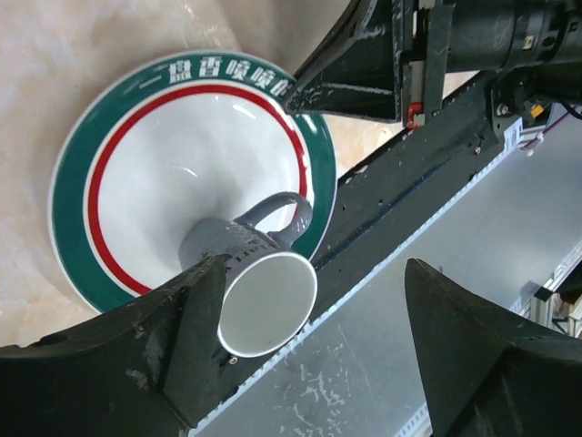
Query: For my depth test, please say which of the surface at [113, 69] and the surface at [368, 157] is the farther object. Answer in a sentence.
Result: The more distant is the surface at [368, 157].
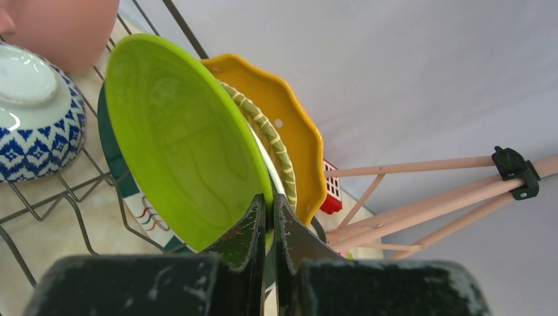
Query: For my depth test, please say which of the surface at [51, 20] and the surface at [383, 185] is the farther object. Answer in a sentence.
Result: The more distant is the surface at [383, 185].
